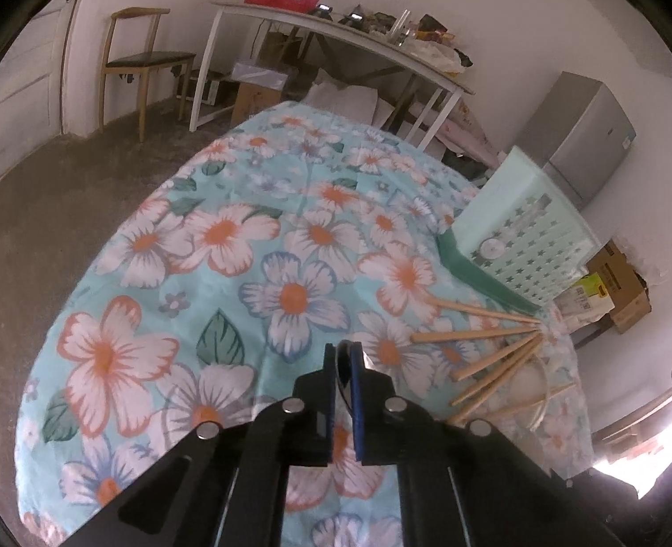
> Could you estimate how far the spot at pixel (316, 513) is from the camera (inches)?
~3.5 in.
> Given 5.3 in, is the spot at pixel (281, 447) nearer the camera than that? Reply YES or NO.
YES.
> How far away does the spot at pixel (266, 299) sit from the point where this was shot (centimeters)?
~14.9 cm.
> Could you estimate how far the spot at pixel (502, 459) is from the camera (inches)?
~1.8 in.
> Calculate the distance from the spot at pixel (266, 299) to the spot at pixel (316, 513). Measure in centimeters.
~11.7 cm.
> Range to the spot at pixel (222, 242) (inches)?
~6.3 in.
